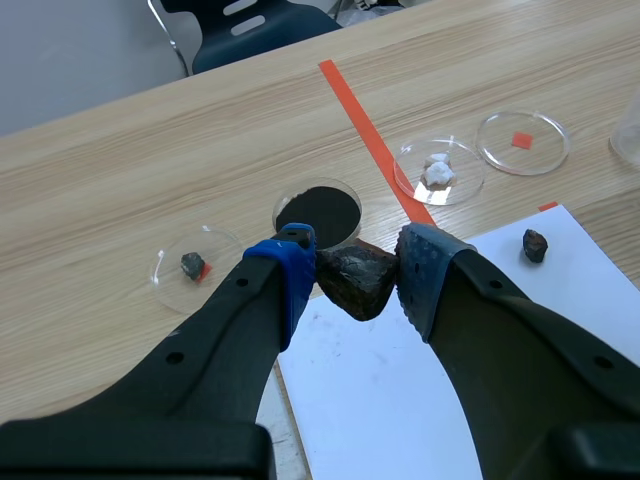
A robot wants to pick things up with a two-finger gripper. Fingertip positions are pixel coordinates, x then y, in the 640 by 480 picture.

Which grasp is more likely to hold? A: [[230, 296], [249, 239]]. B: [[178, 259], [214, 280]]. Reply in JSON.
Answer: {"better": "B", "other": "misses"}

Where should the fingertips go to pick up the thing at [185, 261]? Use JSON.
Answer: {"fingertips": [[179, 284], [215, 257]]}

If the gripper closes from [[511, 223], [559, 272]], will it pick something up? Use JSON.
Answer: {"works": true}

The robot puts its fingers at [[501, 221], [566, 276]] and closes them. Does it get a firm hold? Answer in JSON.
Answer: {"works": true}

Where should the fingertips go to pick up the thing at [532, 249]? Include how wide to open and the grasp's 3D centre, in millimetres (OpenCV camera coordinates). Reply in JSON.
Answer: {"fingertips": [[510, 239], [552, 258]], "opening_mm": 37, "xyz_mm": [182, 1, 343]}

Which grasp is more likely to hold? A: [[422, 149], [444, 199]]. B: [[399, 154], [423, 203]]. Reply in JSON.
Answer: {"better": "A", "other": "misses"}

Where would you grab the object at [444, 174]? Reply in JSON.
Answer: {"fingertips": [[423, 148], [454, 198]]}

